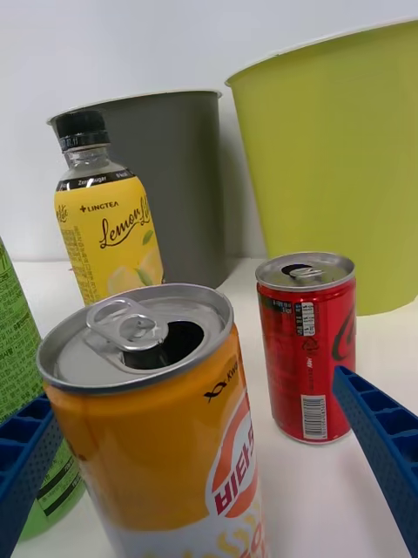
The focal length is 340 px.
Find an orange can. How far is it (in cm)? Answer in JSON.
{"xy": [158, 418], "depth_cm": 7.3}
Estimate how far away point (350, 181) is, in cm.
27.7
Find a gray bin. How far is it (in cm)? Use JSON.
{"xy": [178, 174], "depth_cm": 35.9}
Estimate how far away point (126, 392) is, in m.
0.07
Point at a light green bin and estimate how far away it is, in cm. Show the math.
Pixel: (340, 166)
Edges: (320, 42), (375, 313)
Apparent span = √((375 - 320)² + (313 - 42)²) = 277 px
Physical span ≈ 23.3 cm
Distance = focal length · physical span / apparent span = 340 · 23.3 / 277 = 28.6 cm
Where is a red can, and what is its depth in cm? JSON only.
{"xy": [306, 345], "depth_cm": 17.5}
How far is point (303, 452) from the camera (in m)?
0.20
